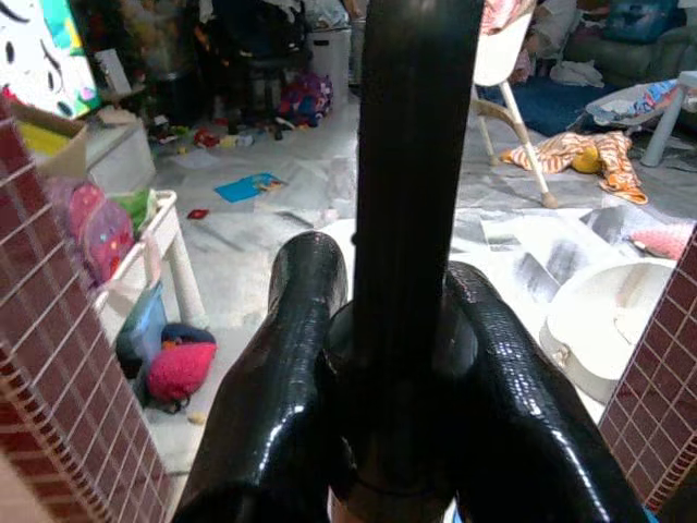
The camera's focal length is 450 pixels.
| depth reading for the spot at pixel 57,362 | 19.9 inches |
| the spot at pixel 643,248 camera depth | 56.2 inches |
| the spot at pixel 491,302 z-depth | 2.9 inches |
